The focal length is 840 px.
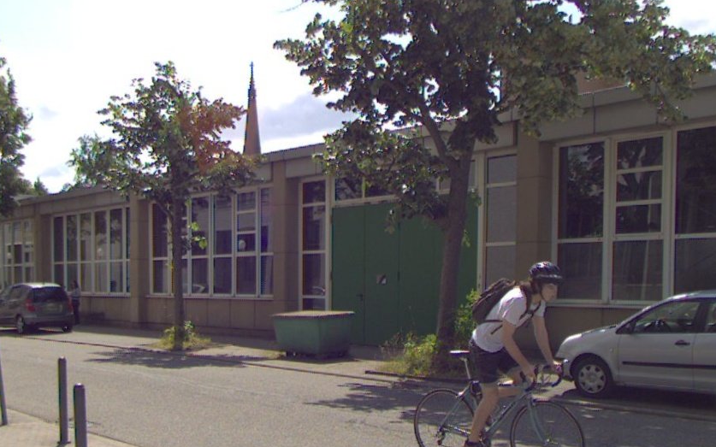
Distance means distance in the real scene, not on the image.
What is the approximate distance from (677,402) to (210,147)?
13.2 m

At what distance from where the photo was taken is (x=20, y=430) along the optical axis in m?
8.37

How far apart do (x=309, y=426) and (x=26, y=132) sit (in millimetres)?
26059

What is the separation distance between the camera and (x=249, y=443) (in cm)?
821

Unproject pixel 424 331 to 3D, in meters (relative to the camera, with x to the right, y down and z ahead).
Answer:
(0.56, 0.91, 7.39)

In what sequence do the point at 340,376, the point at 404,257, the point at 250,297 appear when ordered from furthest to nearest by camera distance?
1. the point at 250,297
2. the point at 404,257
3. the point at 340,376

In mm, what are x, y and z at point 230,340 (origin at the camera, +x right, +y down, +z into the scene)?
(-3148, 2746, 20229)

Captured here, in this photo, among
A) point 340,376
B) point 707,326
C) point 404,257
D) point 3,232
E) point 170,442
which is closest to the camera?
point 170,442

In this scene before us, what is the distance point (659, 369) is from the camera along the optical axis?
37.4 feet

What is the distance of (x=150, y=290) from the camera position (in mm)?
27800

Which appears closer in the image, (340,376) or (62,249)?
(340,376)

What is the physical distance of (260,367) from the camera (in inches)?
593

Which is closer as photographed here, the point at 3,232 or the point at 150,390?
the point at 150,390

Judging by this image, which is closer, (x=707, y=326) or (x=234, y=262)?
(x=707, y=326)

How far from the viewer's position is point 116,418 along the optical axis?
9627mm

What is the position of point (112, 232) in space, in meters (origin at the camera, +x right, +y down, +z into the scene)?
(-9.24, 0.28, 30.96)

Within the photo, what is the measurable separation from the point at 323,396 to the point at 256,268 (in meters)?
13.2

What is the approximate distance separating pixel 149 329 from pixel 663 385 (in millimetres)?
15841

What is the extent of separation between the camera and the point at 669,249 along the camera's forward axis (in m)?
15.9

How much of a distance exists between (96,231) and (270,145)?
11.7 meters

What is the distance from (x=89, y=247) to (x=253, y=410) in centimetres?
2285

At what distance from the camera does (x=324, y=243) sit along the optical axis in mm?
22117

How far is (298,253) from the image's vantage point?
22924 mm
